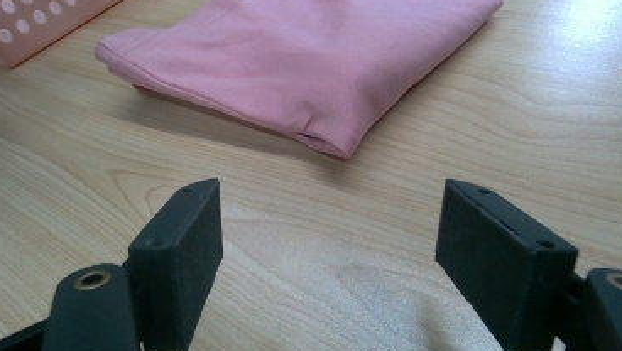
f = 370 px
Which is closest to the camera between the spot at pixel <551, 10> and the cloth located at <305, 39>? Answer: The cloth located at <305, 39> is nearer.
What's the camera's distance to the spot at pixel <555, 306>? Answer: It's roughly 7.0 cm from the lens.
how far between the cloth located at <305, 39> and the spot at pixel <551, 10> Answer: Around 15.9 cm, point to point.
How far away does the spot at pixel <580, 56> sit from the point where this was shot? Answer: Looks like 19.7 cm.
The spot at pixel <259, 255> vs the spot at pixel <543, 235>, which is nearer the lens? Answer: The closer one is the spot at pixel <543, 235>.
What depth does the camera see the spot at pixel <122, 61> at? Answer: It's roughly 18.9 cm from the lens.
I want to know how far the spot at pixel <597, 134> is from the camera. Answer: It's 16.1 cm away.
